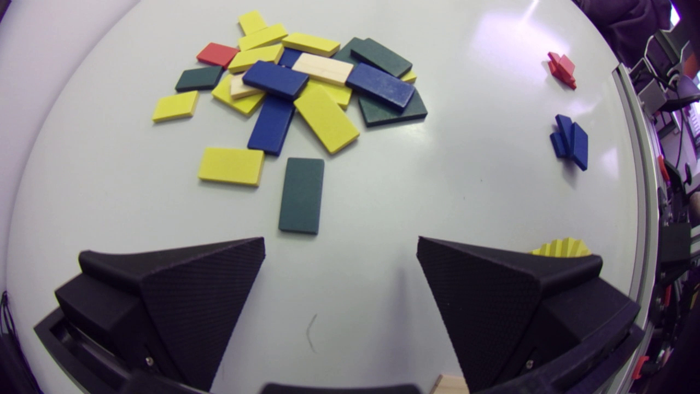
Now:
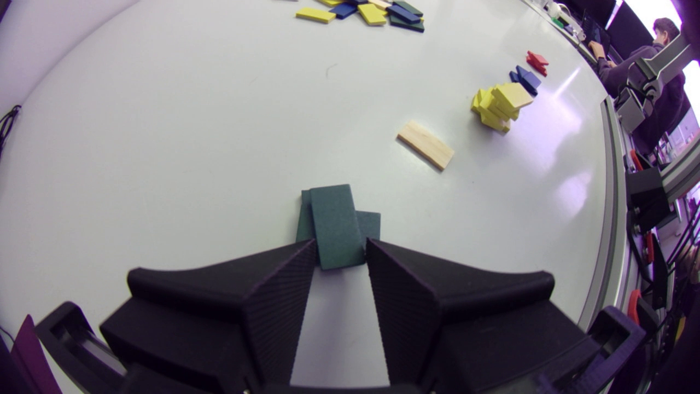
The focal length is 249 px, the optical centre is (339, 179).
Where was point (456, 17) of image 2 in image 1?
[448, 25]
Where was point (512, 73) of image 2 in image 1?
[555, 139]
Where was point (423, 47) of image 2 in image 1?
[439, 175]
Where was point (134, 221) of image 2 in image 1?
out of view
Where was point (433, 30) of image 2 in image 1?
[437, 95]
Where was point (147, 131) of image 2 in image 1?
out of view
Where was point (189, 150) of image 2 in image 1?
out of view
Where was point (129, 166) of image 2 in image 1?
out of view
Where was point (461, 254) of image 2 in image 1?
out of view
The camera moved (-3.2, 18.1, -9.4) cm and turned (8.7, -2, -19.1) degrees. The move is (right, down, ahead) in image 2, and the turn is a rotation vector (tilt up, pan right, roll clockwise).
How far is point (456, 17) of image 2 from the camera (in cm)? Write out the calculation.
Same point in image 1: (448, 25)
Lens distortion: too large to triangulate
Depth by eye ≈ 30.2 cm
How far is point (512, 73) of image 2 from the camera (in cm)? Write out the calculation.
Same point in image 1: (555, 139)
Lens distortion: too large to triangulate
Depth by eye ≈ 23.3 cm
